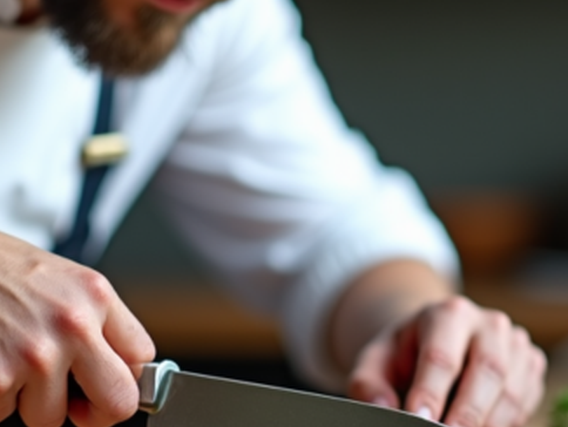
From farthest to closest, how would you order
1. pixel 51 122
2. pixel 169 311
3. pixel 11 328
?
pixel 169 311, pixel 51 122, pixel 11 328

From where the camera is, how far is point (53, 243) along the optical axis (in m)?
1.68

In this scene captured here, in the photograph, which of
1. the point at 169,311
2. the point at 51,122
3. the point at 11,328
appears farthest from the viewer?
the point at 169,311

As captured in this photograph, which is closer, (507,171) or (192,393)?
(192,393)

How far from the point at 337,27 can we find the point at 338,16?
25 mm

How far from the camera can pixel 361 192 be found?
1811 mm

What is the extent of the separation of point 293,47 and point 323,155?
14 centimetres

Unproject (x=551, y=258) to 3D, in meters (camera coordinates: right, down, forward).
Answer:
(0.58, 0.10, 3.24)

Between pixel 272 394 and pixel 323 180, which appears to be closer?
pixel 272 394

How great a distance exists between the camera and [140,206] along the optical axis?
3.60m

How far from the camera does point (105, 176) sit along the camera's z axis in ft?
5.50

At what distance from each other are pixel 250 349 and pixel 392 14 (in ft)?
2.90

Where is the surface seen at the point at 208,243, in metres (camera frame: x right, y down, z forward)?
(-0.10, 0.04, 1.92)

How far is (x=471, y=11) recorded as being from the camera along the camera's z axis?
3336mm

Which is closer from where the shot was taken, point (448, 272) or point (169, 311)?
point (448, 272)

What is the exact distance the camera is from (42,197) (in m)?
1.59

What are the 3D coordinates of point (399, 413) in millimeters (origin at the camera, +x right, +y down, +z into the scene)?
(81, 139, 1052)

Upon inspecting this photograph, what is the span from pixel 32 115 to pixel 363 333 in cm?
42

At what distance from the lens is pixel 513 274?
316cm

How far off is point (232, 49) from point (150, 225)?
6.16ft

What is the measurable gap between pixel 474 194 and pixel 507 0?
44 centimetres

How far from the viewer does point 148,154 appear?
177 cm

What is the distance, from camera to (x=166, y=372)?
41.2 inches
